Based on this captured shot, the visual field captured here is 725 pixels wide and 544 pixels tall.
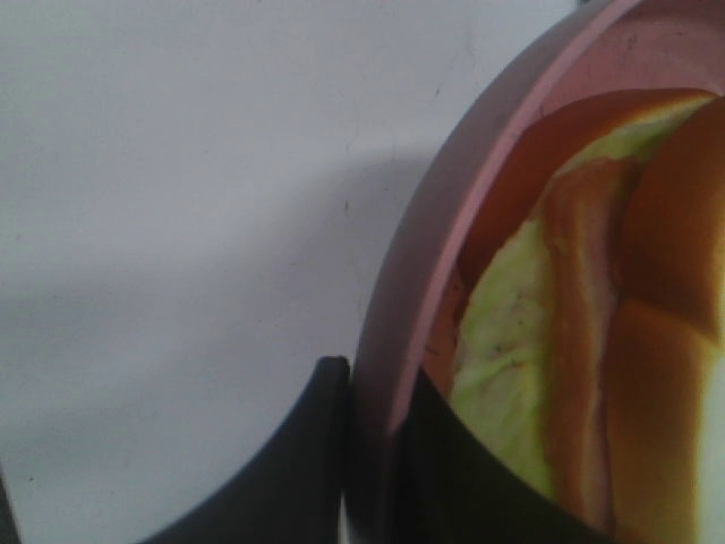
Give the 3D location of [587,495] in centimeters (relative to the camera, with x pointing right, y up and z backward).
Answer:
(4.8, -5.3, -12.3)

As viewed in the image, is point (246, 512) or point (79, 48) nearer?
point (246, 512)

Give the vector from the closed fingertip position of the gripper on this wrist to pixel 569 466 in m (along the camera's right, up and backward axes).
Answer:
(0.044, -0.015, -0.003)

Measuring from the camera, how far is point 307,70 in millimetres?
261

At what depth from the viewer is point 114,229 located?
22.6cm

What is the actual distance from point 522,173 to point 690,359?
48 mm

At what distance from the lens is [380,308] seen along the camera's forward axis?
99 mm

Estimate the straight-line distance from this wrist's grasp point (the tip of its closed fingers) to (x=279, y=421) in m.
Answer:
0.175

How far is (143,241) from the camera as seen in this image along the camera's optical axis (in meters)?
0.232

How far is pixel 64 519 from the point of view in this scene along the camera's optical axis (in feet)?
0.758

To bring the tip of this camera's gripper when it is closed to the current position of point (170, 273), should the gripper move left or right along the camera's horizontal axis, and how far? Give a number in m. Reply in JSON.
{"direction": "left", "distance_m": 0.081}

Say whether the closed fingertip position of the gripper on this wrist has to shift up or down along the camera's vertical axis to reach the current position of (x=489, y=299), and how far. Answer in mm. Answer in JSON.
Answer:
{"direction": "up", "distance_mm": 21}

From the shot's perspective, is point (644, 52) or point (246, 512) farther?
point (644, 52)

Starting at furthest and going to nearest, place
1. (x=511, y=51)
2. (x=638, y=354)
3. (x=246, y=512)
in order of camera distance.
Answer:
1. (x=511, y=51)
2. (x=638, y=354)
3. (x=246, y=512)

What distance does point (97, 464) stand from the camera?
23.5 centimetres

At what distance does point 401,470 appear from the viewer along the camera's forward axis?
8.6cm

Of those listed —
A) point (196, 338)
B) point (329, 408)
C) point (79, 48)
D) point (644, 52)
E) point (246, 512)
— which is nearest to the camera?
point (246, 512)

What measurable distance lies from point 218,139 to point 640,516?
0.657 ft

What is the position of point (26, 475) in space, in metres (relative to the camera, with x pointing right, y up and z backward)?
(-0.130, -0.087, -0.221)

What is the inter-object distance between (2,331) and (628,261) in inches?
8.26

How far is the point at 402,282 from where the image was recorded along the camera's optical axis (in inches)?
3.77

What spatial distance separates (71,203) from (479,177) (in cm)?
17.9

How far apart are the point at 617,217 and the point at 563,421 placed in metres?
0.045

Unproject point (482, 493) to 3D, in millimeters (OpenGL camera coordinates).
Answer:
(15, -30, -70)

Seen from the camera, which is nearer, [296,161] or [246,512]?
[246,512]

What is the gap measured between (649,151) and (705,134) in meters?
0.010

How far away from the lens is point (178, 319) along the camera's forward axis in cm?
24.5
